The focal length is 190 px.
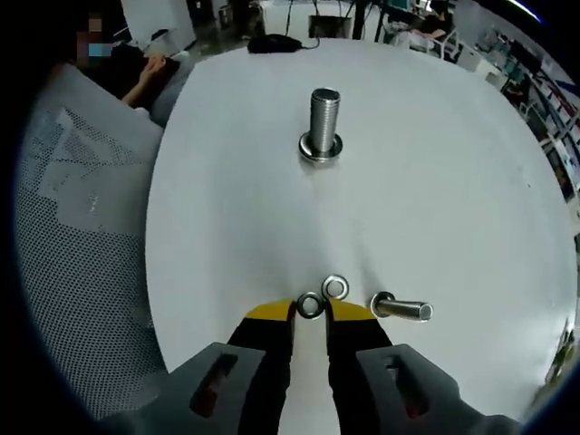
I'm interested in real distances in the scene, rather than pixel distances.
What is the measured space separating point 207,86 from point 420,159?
31.9 centimetres

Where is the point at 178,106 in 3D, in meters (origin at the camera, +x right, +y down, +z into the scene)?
(-0.195, -0.169, 0.213)

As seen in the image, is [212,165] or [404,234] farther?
[212,165]

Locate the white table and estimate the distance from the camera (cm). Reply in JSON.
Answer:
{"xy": [435, 182], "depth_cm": 15.7}

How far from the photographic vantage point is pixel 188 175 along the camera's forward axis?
6.37 inches

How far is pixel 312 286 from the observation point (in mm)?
126

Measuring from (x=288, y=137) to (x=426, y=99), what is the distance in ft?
0.791

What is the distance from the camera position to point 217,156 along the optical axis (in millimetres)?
169

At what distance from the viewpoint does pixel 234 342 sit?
62mm

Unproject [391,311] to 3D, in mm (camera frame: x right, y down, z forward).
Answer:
(50, 55, 92)

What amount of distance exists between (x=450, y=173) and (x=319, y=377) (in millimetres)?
231

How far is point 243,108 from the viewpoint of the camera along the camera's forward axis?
0.645ft

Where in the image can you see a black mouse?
(271,43)

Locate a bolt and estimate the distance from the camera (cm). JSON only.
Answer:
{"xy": [404, 311], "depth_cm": 7.8}

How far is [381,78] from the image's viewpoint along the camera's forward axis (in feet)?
0.761

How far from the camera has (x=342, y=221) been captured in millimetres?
143

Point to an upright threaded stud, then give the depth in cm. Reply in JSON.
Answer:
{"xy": [323, 116], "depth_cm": 11.6}

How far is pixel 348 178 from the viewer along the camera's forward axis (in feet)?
0.516

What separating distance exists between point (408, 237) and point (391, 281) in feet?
0.126

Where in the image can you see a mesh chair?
(81, 226)

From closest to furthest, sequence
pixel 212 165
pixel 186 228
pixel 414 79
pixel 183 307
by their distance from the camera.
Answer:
pixel 183 307 < pixel 186 228 < pixel 212 165 < pixel 414 79

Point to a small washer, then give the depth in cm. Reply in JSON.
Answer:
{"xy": [309, 304], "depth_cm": 12.1}

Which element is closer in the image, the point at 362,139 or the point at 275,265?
the point at 275,265
